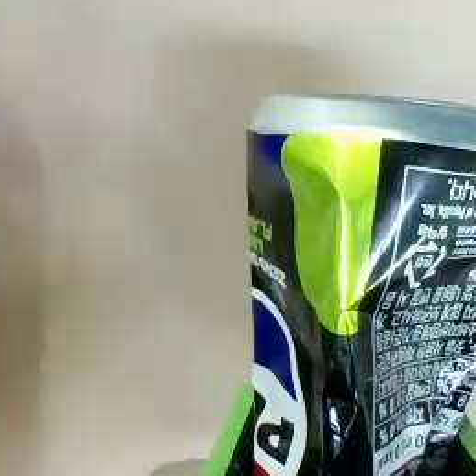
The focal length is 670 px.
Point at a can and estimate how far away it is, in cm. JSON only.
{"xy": [385, 348], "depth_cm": 10.4}
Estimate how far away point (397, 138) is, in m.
0.10
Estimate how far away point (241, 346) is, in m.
0.20
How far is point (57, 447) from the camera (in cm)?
20.3
